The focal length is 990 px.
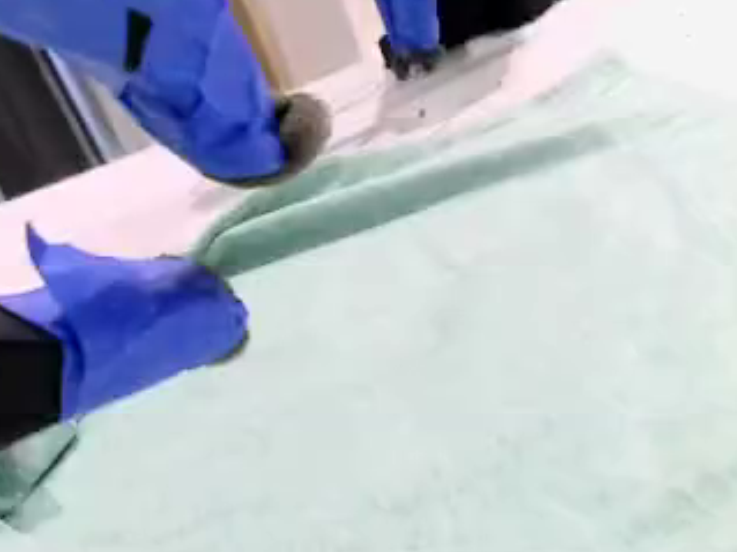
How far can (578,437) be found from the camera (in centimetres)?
14.6

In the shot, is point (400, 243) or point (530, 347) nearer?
point (530, 347)

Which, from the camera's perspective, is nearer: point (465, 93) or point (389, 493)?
point (389, 493)

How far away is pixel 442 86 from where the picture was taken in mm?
417

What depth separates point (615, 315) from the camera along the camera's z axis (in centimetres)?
17.5

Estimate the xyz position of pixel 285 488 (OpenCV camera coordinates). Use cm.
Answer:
(-1.4, 4.1, 16.9)

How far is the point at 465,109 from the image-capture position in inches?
14.41

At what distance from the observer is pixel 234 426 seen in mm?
199

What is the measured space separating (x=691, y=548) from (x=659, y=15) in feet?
0.977

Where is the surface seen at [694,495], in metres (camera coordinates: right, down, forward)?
(0.040, 0.030, 0.124)

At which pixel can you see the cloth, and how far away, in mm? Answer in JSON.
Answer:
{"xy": [583, 363], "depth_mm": 165}

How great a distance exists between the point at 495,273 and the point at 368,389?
1.73 inches

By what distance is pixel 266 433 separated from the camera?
0.191m

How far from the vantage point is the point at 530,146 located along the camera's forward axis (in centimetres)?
27.1

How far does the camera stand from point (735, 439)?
130 millimetres

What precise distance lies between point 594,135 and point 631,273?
0.287 ft

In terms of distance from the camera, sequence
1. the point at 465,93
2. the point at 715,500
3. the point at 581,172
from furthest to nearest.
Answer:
the point at 465,93, the point at 581,172, the point at 715,500

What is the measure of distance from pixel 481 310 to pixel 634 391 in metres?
0.053
